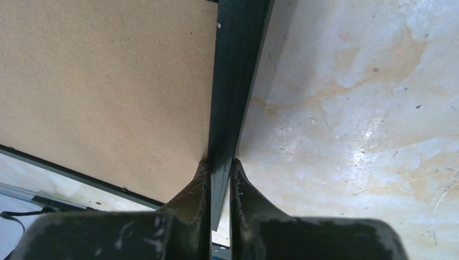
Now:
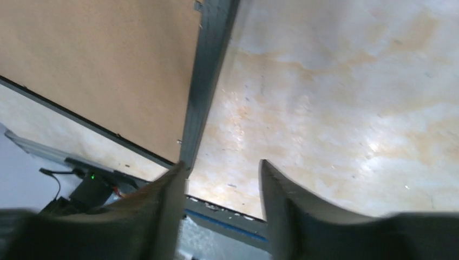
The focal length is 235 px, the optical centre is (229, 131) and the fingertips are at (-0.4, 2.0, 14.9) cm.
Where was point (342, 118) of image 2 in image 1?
[320, 156]
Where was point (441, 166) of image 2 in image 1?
[441, 202]
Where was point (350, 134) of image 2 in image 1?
[332, 172]
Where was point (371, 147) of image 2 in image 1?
[358, 184]
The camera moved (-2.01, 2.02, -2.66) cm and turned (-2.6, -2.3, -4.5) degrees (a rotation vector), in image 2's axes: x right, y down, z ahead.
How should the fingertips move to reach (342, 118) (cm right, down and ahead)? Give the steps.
Match in image 1: (320, 156)
Lens distortion: small
Corrected for the turn = (320, 156) rotated by (2.6, 2.3, 4.5) degrees = (329, 153)
Shift in y = 153 - 118 = 35 px
Pixels from centre = 153 - 131 = 22 px
Depth = (focal length * move down - pixels from centre * move ahead) / shift = (235 * 2.02 - 22 * (-2.66)) / 35 = (474.7 - (-58.52)) / 35 = 533.22 / 35 = 15.2 cm
Right of the camera = (x - centre x) * depth / focal length = (342 - 229) * 15.2 / 235 = 7.3 cm
Down from the camera = (y - centre y) * depth / focal length = (118 - 131) * 15.2 / 235 = -0.8 cm
Offset = (right, down, depth) - fingertips = (7.3, -0.8, 15.2) - (-0.4, 2.0, 14.9) = (7.7, -2.8, 0.3) cm
Would the fingertips close on that exact spot? no
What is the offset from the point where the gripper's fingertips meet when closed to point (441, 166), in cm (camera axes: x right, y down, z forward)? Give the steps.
Match in image 1: (441, 202)
Lens distortion: small
Corrected for the turn = (441, 202) rotated by (2.6, 2.3, 4.5) degrees = (449, 210)
Shift in y = 210 - 166 = 44 px
Pixels from centre = 210 - 131 = 79 px
Depth = (focal length * move down - pixels from centre * move ahead) / shift = (235 * 2.02 - 79 * (-2.66)) / 44 = (474.7 - (-210.14)) / 44 = 684.84 / 44 = 15.6 cm
Right of the camera: about 14.3 cm
Down from the camera: about 2.3 cm
Offset = (right, down, depth) - fingertips = (14.3, 2.3, 15.6) - (-0.4, 2.0, 14.9) = (14.7, 0.3, 0.7) cm
Would the fingertips close on that exact spot? no
